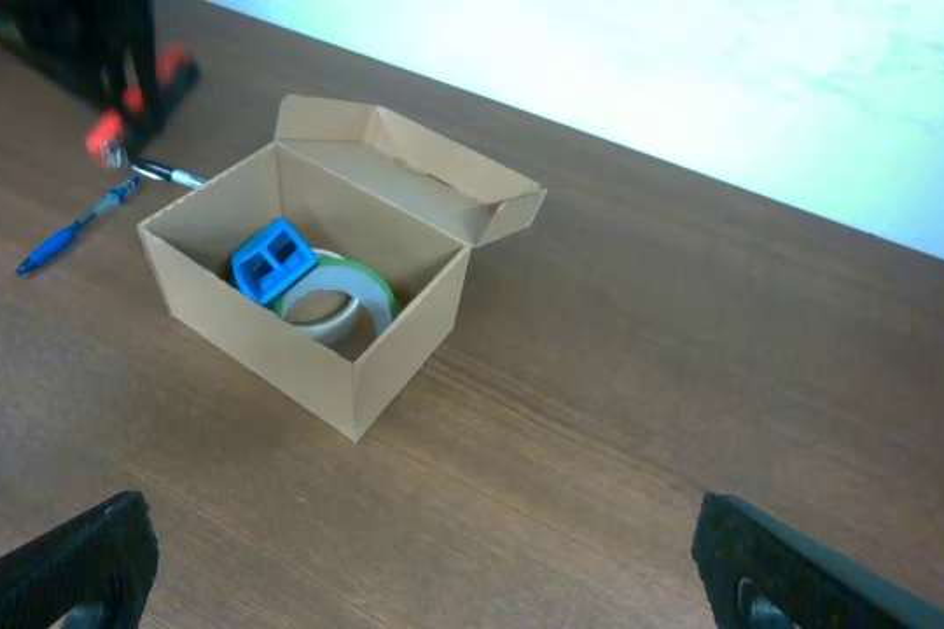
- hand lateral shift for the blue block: left by 11.2 centimetres
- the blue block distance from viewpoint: 39.8 centimetres
